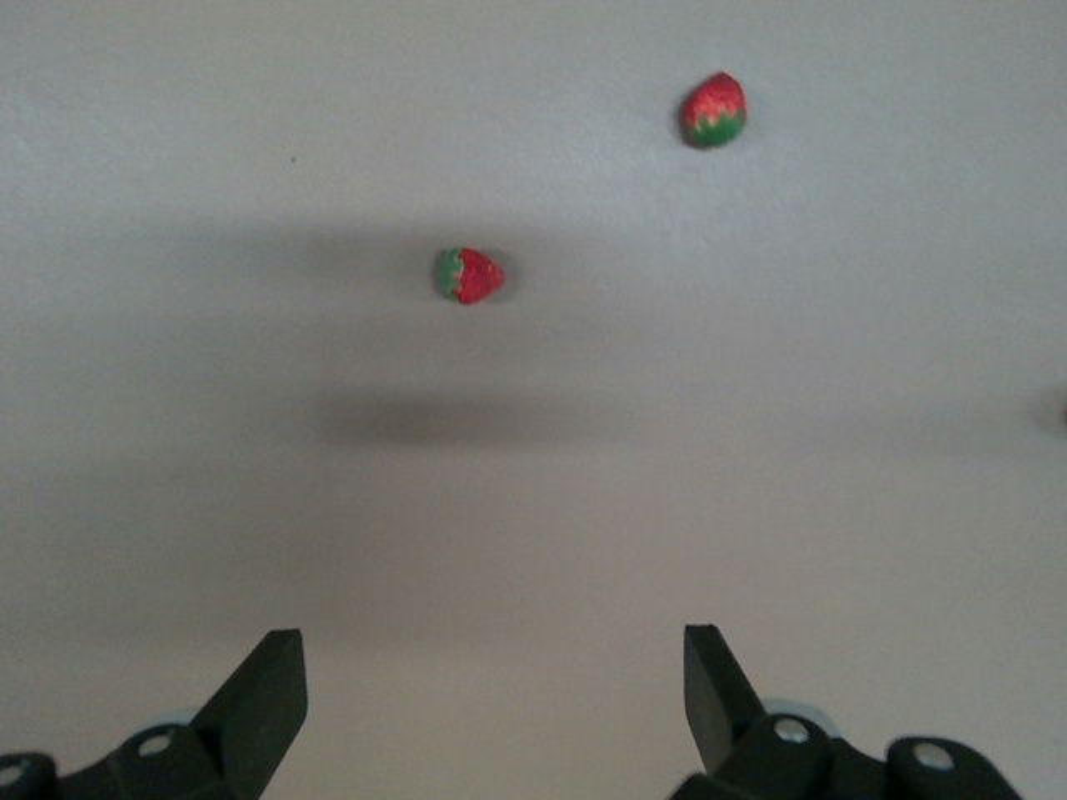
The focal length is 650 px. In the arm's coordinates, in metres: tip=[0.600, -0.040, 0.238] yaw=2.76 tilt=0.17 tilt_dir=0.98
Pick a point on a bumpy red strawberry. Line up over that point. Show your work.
Bumpy red strawberry: at (712, 112)
Spot straight below the gripper: (529, 390)
Offset right in the picture ≈ 0.097 m
Offset up in the picture ≈ 0.152 m
Picture right, in the arm's axes = (cos(yaw), sin(yaw)) = (cos(2.76), sin(2.76)) = (-0.928, 0.372)
Picture up, in the arm's axes = (-sin(yaw), cos(yaw)) = (-0.372, -0.928)
Move = offset right * picture right + offset up * picture up = 0.097 * (-0.928, 0.372) + 0.152 * (-0.372, -0.928) = (-0.147, -0.105) m
Goal = tip + move = (0.600, -0.040) + (-0.147, -0.105) = (0.453, -0.145) m
Length of the move = sqrt((-0.147)^2 + (-0.105)^2) = 0.181 m
Lined up already (within 0.02 m)? 0.181 >= 0.02, so no
